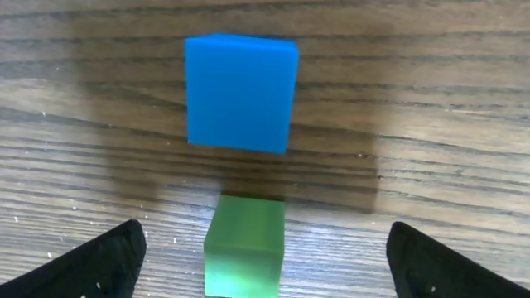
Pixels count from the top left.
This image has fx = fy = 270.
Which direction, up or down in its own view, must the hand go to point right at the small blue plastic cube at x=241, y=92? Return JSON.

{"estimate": "up"}

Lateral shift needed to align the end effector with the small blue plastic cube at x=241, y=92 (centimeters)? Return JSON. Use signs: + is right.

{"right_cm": -0.6}

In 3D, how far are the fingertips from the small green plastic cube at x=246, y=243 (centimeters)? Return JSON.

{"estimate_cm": 1.2}

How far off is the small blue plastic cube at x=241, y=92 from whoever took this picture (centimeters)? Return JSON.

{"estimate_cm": 6.6}

